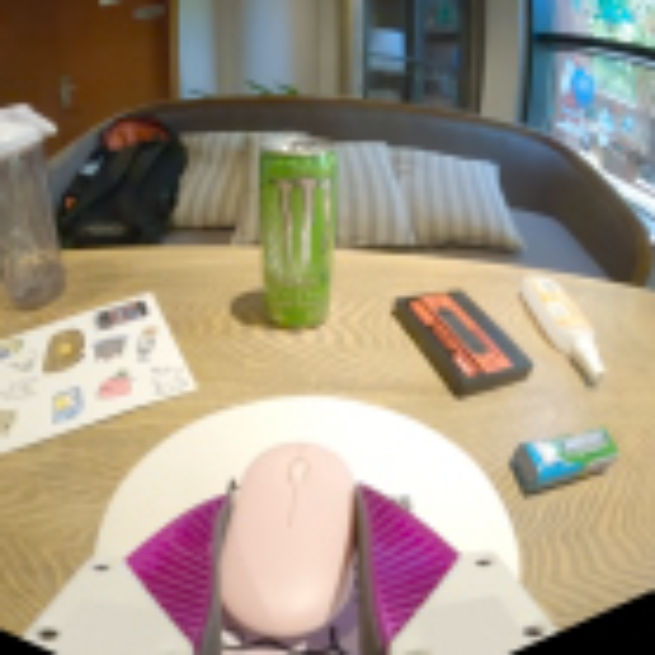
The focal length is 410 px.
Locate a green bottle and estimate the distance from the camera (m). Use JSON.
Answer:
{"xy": [299, 233], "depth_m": 0.300}

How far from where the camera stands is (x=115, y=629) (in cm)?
6.2

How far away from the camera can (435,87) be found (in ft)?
7.631

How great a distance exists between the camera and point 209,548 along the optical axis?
0.348 ft

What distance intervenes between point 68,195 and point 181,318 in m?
1.015

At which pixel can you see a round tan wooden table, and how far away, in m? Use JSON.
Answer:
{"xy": [266, 365], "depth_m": 0.313}

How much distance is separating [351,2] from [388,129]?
1.339 metres

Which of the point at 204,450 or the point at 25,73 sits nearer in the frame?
the point at 204,450

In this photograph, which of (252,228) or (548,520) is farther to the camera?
(252,228)

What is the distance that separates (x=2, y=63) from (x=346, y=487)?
144.74 inches

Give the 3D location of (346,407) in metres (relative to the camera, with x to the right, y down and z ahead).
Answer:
(0.013, 0.054, 0.278)

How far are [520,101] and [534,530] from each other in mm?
2394

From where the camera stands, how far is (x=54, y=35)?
1.891 meters

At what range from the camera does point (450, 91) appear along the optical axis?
235.9 centimetres

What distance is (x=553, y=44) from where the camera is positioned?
5.027 ft

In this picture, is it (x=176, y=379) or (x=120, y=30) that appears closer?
(x=176, y=379)

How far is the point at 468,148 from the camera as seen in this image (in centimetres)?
127.7

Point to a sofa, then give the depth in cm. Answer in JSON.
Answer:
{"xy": [417, 129], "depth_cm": 127.1}

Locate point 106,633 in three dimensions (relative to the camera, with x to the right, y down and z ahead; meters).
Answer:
(-0.045, 0.066, 0.059)

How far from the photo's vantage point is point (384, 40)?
6.548 feet

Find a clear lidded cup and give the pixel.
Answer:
(16,209)

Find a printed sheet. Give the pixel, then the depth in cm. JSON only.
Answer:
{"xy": [68, 374], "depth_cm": 28.5}

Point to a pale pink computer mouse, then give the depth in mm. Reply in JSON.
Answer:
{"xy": [285, 539], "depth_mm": 129}
